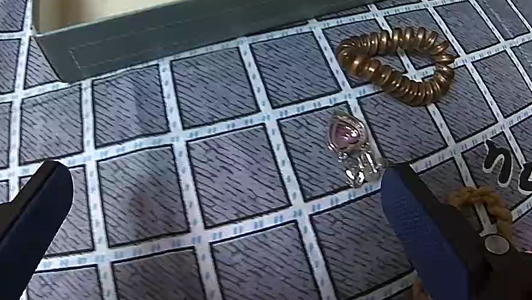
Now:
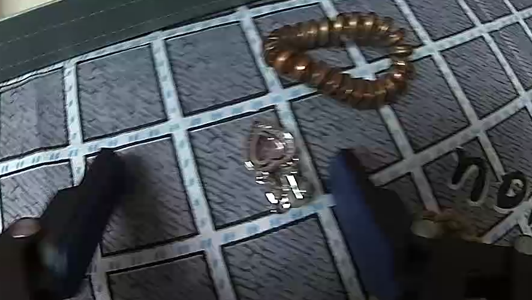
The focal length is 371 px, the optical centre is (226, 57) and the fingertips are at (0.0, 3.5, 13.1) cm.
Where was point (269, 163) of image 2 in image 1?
[347, 147]
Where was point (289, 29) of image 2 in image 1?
[357, 39]
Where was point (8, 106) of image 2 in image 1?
[103, 97]
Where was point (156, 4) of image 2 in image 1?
[242, 14]
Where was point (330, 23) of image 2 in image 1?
[388, 35]
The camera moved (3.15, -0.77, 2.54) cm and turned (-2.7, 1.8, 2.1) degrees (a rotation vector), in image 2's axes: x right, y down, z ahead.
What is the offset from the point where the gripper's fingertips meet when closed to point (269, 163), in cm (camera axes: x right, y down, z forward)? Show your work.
In image 1: (347, 147)
Lens distortion: too large to triangulate
Depth ≈ 12.3 cm
Right of the camera = (x − centre x) × depth ÷ focal length = (269 − 226) × 12.3 ÷ 371 = 1.4 cm
Down from the camera = (y − centre y) × depth ÷ focal length = (163 − 57) × 12.3 ÷ 371 = 3.5 cm
Offset = (right, down, depth) − fingertips = (1.4, 3.5, 12.3) − (0.0, 3.5, 13.1) = (1.4, 0.0, -0.8) cm
Is that point where the fingertips would close? yes
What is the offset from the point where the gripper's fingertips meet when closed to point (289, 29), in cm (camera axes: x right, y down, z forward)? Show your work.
In image 1: (357, 39)
Lens distortion: too large to triangulate
Depth ≈ 14.5 cm
Right of the camera = (x − centre x) × depth ÷ focal length = (289 − 226) × 14.5 ÷ 371 = 2.5 cm
Down from the camera = (y − centre y) × depth ÷ focal length = (29 − 57) × 14.5 ÷ 371 = -1.1 cm
Offset = (right, down, depth) − fingertips = (2.5, -1.1, 14.5) − (0.0, 3.5, 13.1) = (2.5, -4.6, 1.4) cm
Is that point where the fingertips would close? no
